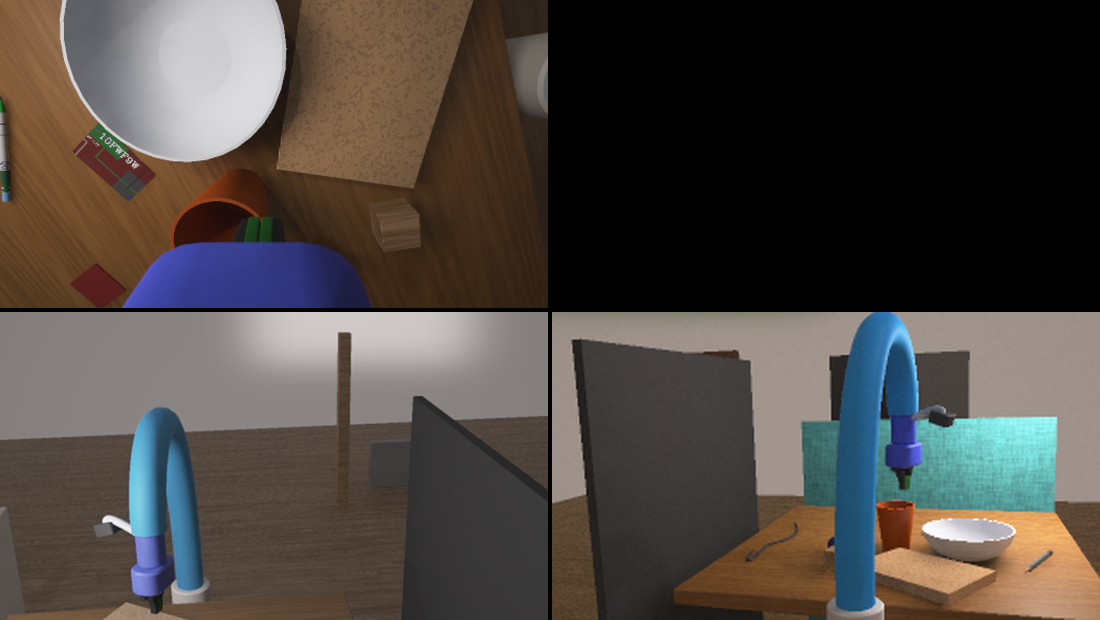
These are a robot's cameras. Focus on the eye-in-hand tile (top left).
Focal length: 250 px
Checking: how far is the box at (372,66) from my camera right now?
24.0 centimeters.
Range to the spot at pixel (428,38)?
23.0 centimeters.
Who's farther from the camera here, the spot at pixel (411,196) or the bowl at (174,52)?
The spot at pixel (411,196).
Can you tell how far the cube at (395,224) is from the camera?
26.7 centimeters.
What depth would a depth sensor at the camera report for the pen at (3,151)?
29.8 centimeters.
Can you see whether the tile at (98,286) or the cup at (220,214) is farther from the camera?
The tile.
Please compare the spot at pixel (387,161) and the spot at pixel (327,15) and say which is nearer to the camera.
The spot at pixel (327,15).
Between the spot at pixel (118,303) and the card at (113,163), what's closest to the camera?
The card at (113,163).
